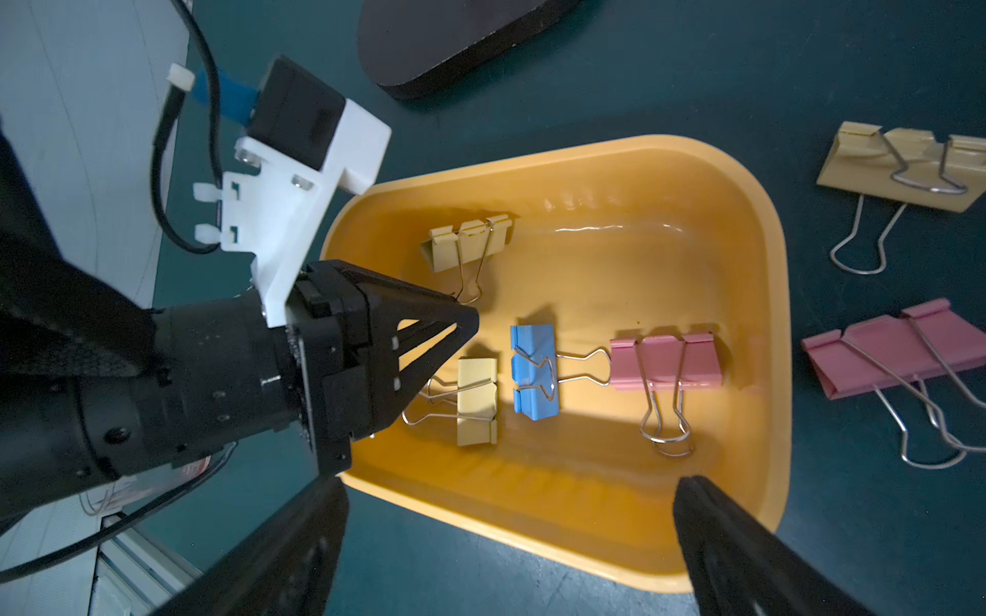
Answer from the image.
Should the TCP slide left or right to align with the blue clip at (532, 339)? Right
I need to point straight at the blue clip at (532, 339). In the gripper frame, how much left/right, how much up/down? 19 mm right / 26 mm down
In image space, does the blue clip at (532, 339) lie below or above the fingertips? Above
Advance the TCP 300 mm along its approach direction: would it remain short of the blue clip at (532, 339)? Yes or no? No
